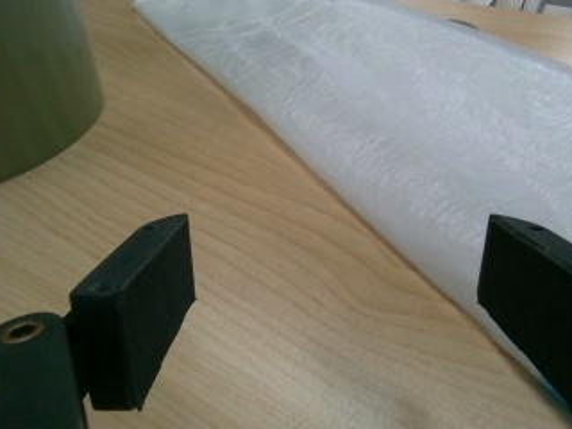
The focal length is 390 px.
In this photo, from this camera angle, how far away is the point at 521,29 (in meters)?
0.355

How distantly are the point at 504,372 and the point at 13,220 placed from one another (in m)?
0.232

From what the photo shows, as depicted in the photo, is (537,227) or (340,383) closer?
(537,227)

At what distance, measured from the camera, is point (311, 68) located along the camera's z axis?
30.7 cm

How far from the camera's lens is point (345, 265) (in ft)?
0.566

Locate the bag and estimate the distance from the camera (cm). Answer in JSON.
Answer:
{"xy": [460, 126], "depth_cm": 24.2}

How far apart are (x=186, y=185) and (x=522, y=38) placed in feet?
1.088

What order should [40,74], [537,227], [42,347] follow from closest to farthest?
[42,347]
[537,227]
[40,74]

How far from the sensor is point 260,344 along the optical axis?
0.486ft

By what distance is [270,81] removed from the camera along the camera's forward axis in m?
0.295

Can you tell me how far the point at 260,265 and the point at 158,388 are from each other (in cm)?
6.3

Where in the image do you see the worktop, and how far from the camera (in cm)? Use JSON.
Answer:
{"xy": [263, 269], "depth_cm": 17.3}

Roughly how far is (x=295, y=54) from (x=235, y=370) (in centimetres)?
26.9

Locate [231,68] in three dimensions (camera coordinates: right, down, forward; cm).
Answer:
(-4.3, -11.6, 31.1)

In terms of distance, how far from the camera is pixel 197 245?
0.183 metres

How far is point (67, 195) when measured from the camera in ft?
0.698

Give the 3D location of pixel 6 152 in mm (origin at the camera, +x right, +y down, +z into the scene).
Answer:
(-152, -34, 216)

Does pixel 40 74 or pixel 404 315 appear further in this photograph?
pixel 40 74

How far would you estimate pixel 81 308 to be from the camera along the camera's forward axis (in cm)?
6.6
